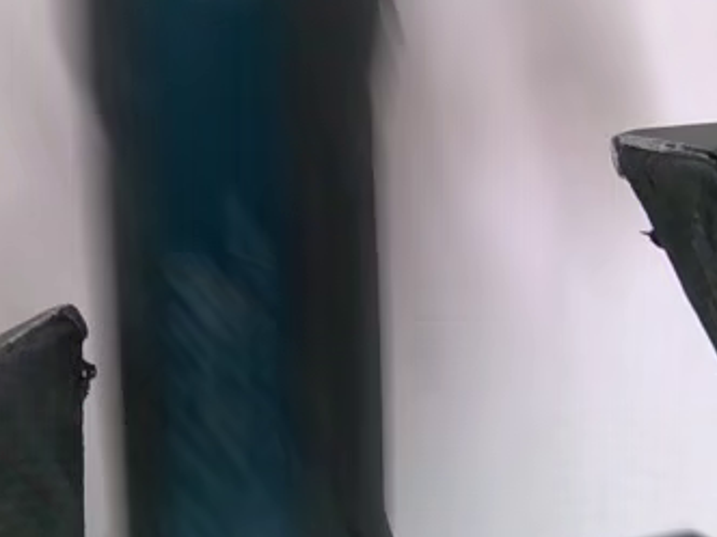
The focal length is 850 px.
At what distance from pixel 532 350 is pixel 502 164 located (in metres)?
0.03

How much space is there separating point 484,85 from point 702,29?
0.03 meters

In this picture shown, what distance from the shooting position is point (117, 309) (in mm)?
96

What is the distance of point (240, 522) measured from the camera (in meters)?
0.09

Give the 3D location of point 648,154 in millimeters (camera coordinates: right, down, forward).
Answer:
(32, -13, 97)

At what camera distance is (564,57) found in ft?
0.37

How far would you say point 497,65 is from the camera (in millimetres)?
112

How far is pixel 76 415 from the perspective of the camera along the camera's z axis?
0.10 meters

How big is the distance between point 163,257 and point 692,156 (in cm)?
5.5

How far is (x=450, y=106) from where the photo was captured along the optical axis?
0.11 metres

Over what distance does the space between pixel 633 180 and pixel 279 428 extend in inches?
1.99

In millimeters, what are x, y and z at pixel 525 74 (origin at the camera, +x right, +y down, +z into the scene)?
(22, -26, 113)

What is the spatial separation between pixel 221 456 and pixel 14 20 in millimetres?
65

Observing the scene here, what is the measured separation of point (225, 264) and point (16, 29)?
0.05m

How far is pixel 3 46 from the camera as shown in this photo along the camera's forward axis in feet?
0.36

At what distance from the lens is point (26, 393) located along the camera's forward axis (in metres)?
0.09

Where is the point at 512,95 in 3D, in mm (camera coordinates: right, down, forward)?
(20, -23, 113)

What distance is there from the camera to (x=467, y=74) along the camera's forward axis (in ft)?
0.37
